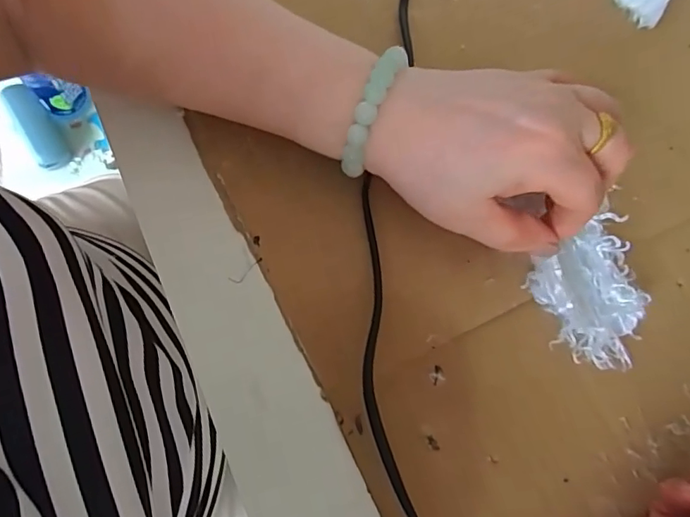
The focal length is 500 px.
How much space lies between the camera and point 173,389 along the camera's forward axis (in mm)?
288

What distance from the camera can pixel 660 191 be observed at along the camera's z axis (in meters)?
0.302

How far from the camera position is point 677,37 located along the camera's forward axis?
326 mm

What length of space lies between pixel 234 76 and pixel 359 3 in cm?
12.5

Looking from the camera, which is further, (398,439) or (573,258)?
(573,258)

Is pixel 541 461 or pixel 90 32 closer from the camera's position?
pixel 90 32

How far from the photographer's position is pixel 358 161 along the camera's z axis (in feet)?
0.765

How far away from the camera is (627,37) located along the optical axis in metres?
0.321

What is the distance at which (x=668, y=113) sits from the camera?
1.040 ft

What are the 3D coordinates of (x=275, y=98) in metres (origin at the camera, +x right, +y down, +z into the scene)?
(-0.032, -0.072, 0.225)

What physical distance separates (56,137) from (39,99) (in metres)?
0.062

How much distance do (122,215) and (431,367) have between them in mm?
324

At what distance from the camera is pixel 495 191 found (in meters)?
0.228

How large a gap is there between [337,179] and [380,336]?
0.273ft

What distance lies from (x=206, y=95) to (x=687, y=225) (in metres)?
0.270

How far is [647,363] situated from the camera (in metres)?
0.272

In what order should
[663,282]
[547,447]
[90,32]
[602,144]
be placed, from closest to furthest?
[90,32] < [602,144] < [547,447] < [663,282]

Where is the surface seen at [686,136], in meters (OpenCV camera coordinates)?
(0.199, -0.072, 0.314)

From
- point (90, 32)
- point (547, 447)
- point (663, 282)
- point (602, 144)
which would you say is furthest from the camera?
point (663, 282)

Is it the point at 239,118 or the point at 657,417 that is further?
the point at 657,417

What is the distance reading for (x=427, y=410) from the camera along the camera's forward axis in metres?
0.254

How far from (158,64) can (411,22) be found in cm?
16.4

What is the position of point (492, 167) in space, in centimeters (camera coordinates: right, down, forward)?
(6.2, -3.9, 22.1)
